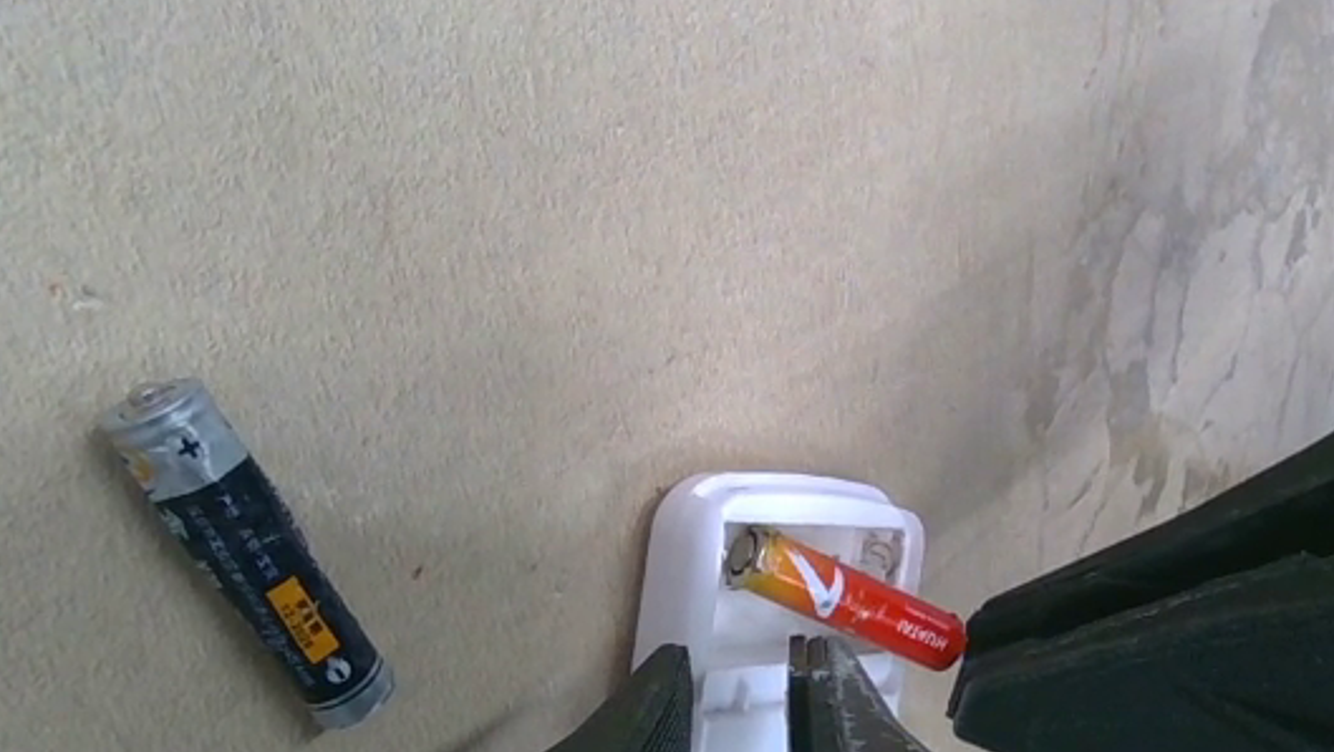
Let me know the length of the dark battery. Report lengths in cm. No need to be exact. -> about 4 centimeters
Say how far the remote seen at (697, 558) is from the dark battery seen at (243, 551). Report lengths in cm. No need to be exact. -> about 6 centimeters
